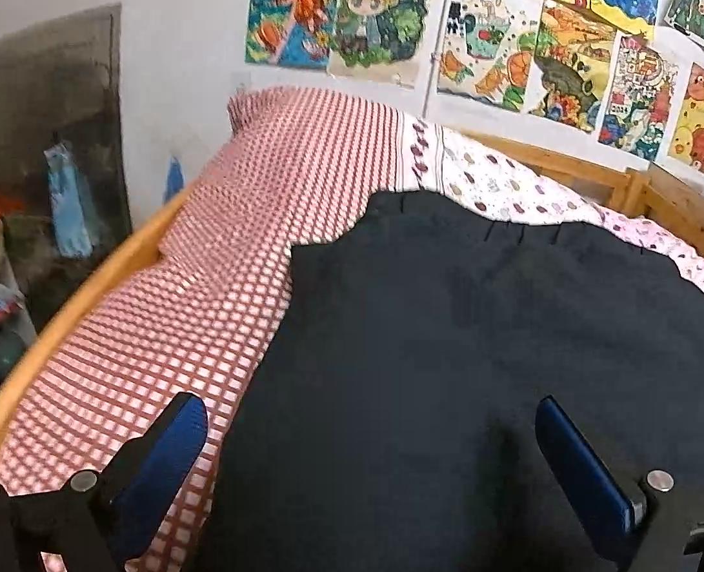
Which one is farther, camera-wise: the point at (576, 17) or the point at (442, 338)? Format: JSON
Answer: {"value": "point at (576, 17)"}
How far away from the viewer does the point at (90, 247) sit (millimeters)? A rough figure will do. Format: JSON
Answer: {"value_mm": 1364}
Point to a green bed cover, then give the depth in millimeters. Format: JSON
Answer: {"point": null, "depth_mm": null}
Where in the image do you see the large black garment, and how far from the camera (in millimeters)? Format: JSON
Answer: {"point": [482, 364], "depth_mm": 139}
